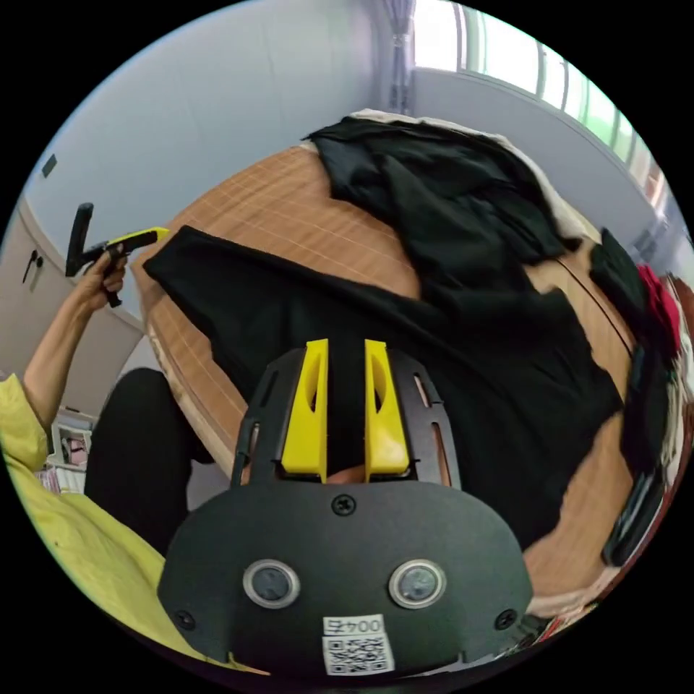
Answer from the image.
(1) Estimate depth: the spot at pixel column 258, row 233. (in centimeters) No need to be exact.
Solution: In camera coordinates, the spot at pixel column 258, row 233 has a depth of 36 cm.
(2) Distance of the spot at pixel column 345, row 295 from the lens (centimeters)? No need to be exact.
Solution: The spot at pixel column 345, row 295 appears at a camera distance of 27 cm.
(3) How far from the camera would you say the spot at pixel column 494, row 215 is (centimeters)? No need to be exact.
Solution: The spot at pixel column 494, row 215 appears at a camera distance of 30 cm.
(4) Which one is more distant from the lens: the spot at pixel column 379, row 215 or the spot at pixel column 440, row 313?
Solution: As for the spot at pixel column 379, row 215 and the spot at pixel column 440, row 313, the farther away is the spot at pixel column 379, row 215.
